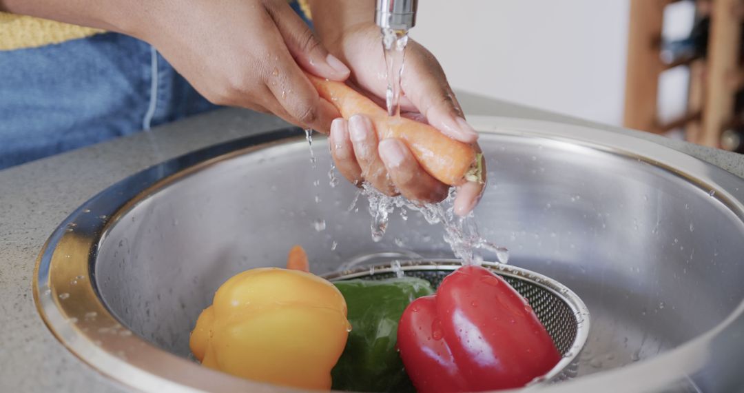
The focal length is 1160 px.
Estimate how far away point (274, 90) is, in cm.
77.6
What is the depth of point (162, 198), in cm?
81.5
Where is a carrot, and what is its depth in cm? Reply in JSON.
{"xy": [411, 133], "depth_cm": 75.1}
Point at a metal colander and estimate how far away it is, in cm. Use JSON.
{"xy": [527, 284], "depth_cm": 79.2}
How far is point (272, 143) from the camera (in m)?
0.886
